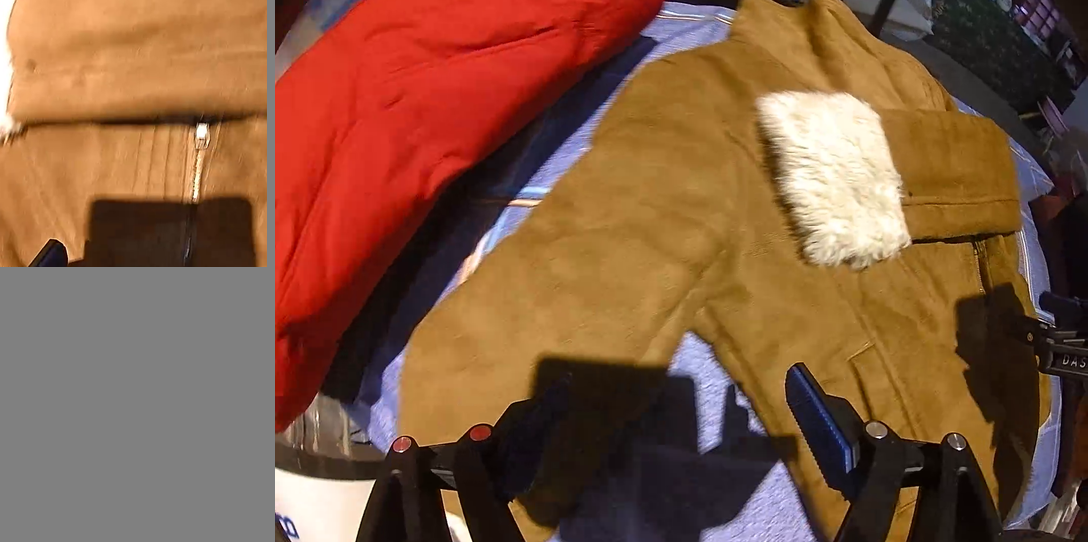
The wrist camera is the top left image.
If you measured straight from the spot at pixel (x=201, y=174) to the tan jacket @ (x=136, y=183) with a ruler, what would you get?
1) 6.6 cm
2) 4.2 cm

2

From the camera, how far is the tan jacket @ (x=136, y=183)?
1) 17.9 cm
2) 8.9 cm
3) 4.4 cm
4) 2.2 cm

1

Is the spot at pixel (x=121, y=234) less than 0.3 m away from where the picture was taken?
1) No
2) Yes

2

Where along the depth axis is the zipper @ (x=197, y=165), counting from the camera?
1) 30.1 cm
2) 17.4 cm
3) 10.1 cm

2

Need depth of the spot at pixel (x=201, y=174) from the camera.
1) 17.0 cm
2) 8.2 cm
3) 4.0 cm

1

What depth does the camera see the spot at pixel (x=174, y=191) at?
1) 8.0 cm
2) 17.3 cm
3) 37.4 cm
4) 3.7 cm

2

